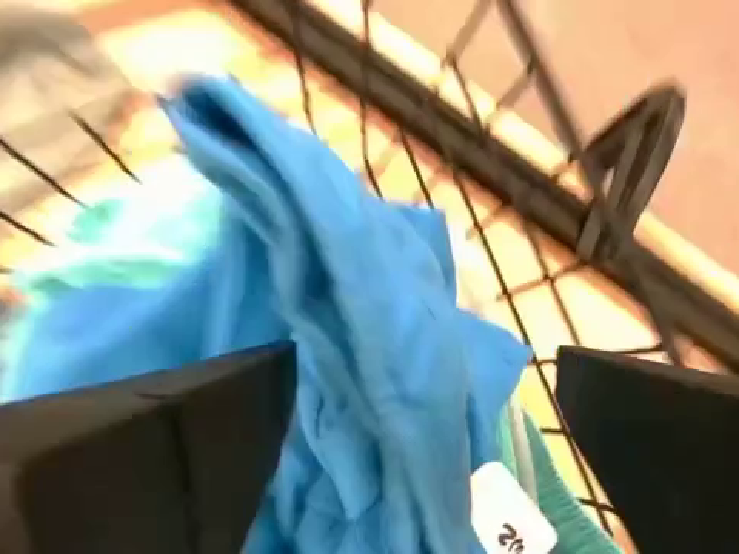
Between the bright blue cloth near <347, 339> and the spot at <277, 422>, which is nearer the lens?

The spot at <277, 422>

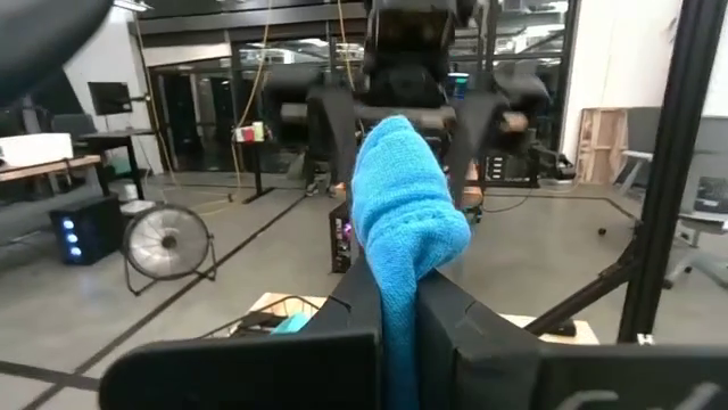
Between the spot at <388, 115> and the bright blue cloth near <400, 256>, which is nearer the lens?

The bright blue cloth near <400, 256>

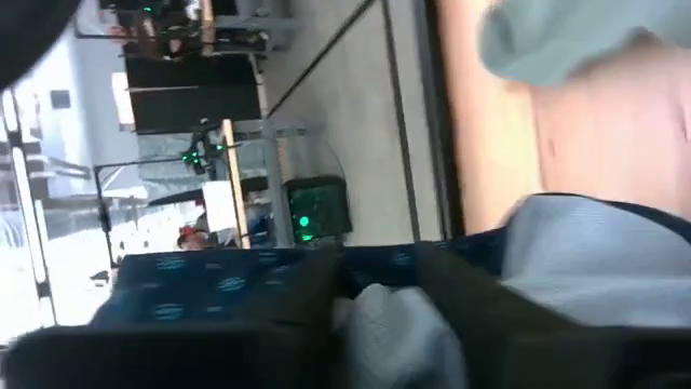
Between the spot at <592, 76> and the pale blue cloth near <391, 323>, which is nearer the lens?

The pale blue cloth near <391, 323>

